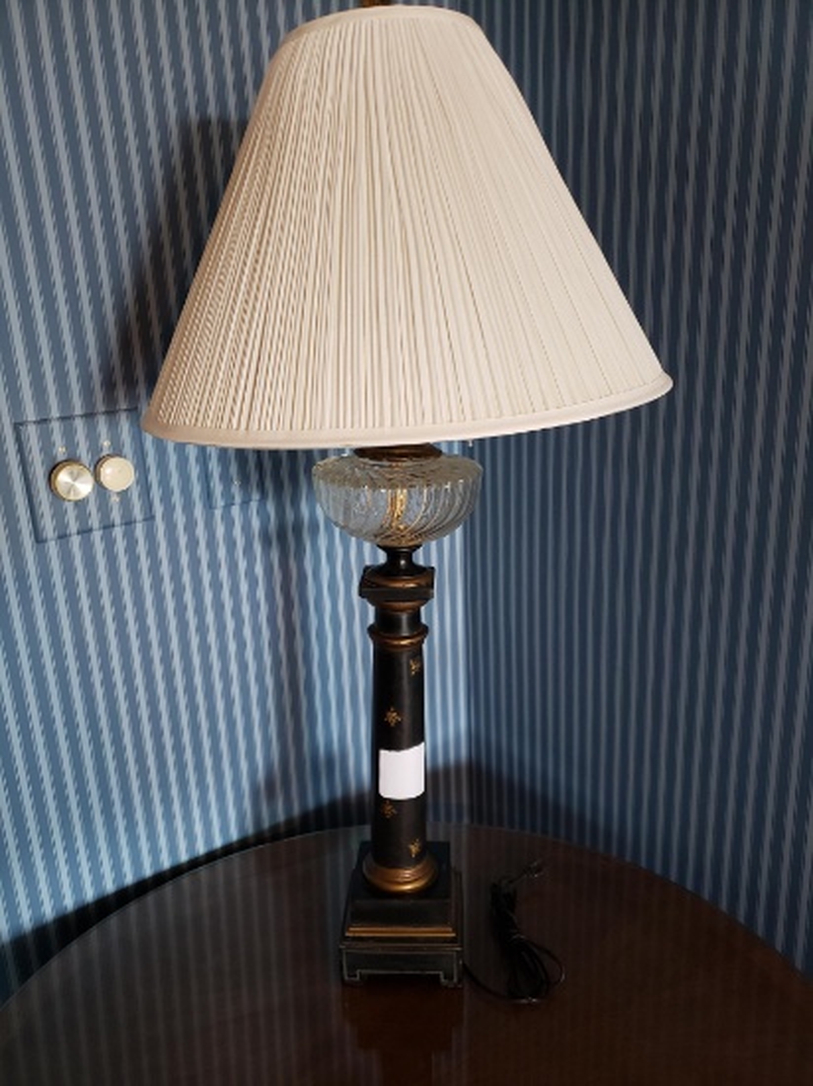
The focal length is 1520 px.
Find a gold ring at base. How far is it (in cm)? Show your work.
Location: (401, 875)
Opposite edges: (366, 875), (437, 875)
Apparent size = 437 − 366 = 71 px
Real size ≈ 6.8 cm
Distance = focal length × real size ÷ apparent size = 1520 × 6.8 ÷ 71 = 145.6 cm
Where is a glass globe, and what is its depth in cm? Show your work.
Location: (397, 494)
Opposite edges: (316, 494), (478, 492)
Apparent size = √((478 − 316)² + (494 − 492)²) = 162 px
Real size ≈ 14.2 cm
Distance = focal length × real size ÷ apparent size = 1520 × 14.2 ÷ 162 = 133.2 cm
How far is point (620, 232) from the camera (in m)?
1.561
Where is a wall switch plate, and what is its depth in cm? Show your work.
Location: (87, 453)
Opposite edges: (26, 480), (145, 465)
Apparent size = √((145 − 26)² + (480 − 465)²) = 120 px
Real size ≈ 11.8 cm
Distance = focal length × real size ÷ apparent size = 1520 × 11.8 ÷ 120 = 149.5 cm
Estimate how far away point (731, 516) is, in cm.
151.7
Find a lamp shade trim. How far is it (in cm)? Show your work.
Location: (415, 433)
Opposite edges: (150, 433), (671, 386)
Apparent size = √((671 − 150)² + (433 − 386)²) = 523 px
Real size ≈ 40.5 cm
Distance = focal length × real size ÷ apparent size = 1520 × 40.5 ÷ 523 = 117.7 cm
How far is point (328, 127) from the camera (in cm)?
117.1
